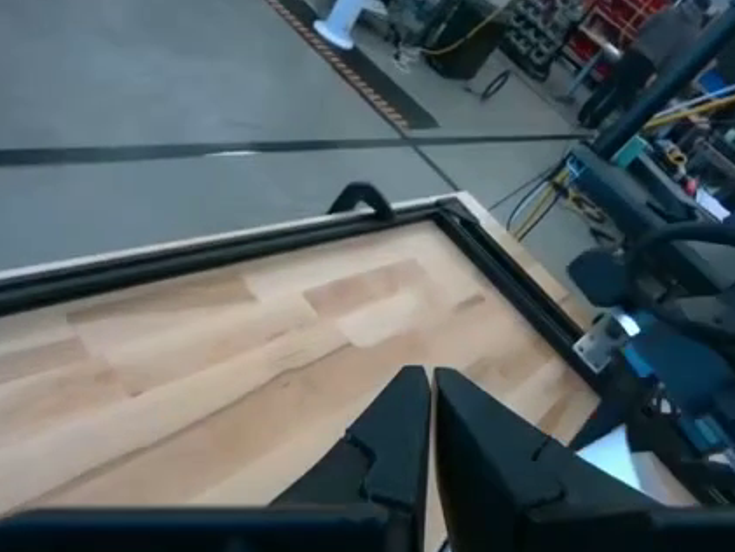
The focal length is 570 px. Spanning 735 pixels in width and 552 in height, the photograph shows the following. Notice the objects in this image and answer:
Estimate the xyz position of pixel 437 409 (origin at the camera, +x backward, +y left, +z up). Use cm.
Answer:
(-8.8, -1.1, -2.1)

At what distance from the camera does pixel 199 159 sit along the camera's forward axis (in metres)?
2.146

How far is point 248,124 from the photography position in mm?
2503

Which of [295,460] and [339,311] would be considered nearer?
[295,460]

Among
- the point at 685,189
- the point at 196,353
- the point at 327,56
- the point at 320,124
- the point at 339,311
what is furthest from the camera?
the point at 327,56

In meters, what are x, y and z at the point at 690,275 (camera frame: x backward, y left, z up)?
(-0.945, -0.549, 0.001)

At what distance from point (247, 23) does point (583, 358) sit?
10.233 feet

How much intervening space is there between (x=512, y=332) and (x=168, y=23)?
2683 millimetres

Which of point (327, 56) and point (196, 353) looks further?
point (327, 56)

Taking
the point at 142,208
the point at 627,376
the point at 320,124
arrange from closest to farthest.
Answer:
the point at 627,376, the point at 142,208, the point at 320,124

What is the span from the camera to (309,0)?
400.2 centimetres

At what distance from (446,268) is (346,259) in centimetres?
17.3

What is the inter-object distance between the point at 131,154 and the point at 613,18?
380.2cm

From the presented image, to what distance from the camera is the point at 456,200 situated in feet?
2.998

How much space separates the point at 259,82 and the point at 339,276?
245.1 cm

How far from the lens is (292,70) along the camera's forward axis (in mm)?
3159

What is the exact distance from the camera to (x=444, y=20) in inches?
151.94

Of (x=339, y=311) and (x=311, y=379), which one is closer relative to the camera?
(x=311, y=379)

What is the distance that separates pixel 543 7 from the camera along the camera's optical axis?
170.61 inches

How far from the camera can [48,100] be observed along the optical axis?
76.04 inches

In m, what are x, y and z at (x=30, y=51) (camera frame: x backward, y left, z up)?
(-2.064, 1.215, 0.808)

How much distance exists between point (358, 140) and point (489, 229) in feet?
7.197

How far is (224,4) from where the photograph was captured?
332.4cm
